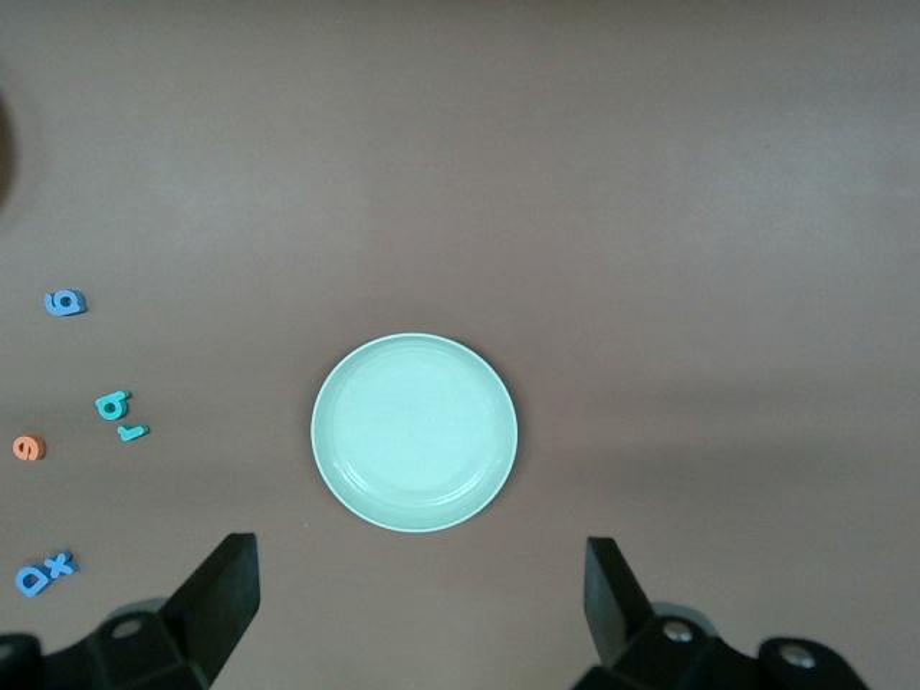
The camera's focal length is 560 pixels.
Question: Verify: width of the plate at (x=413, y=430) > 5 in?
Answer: Yes.

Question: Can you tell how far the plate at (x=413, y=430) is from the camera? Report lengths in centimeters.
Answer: 55.4 cm.

